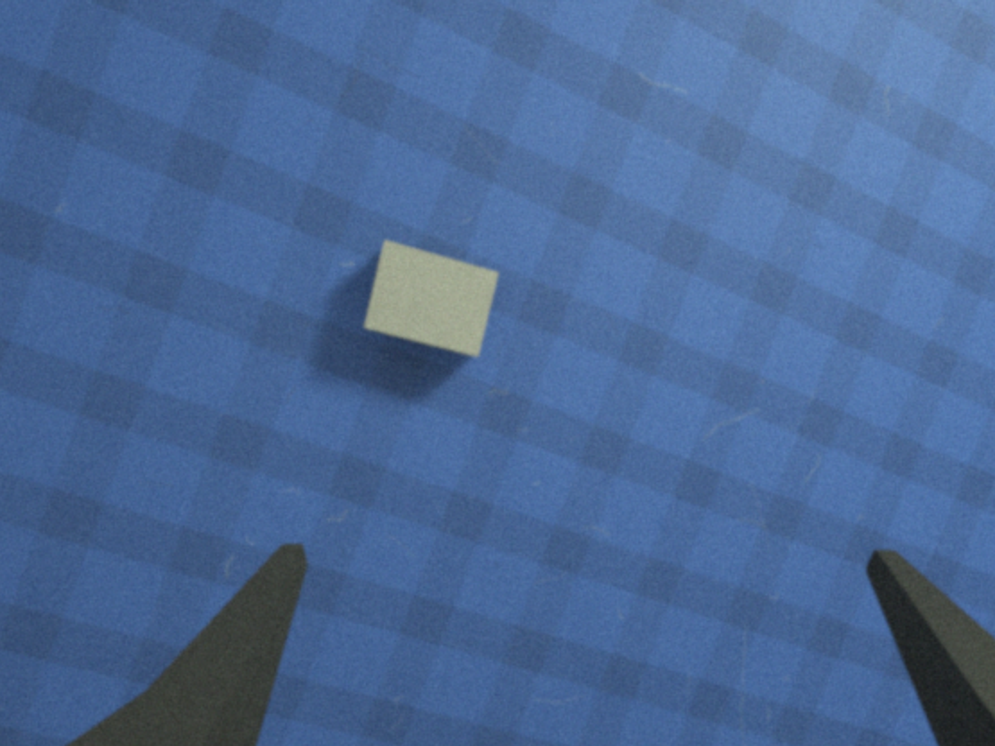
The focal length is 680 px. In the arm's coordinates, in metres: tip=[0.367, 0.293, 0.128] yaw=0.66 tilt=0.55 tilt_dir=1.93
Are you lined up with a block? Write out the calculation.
Block: at (431, 298)
Going straight down, the gripper lands at: (496, 456)
Offset right in the picture: about -0.020 m
Offset up in the picture: about 0.043 m
Picture right, in the arm's axes = (cos(yaw), sin(yaw)) = (cos(0.66), sin(0.66)) = (0.790, 0.613)
Picture up, in the arm's axes = (-sin(yaw), cos(yaw)) = (-0.613, 0.790)
Move = offset right * picture right + offset up * picture up = -0.020 * (0.790, 0.613) + 0.043 * (-0.613, 0.790) = (-0.042, 0.022) m
Target = tip + move = (0.367, 0.293) + (-0.042, 0.022) = (0.325, 0.315) m
Distance to move = sqrt((-0.042)^2 + 0.022^2) = 0.047 m
Lined up (within 0.02 m)? 0.047 >= 0.02, so no
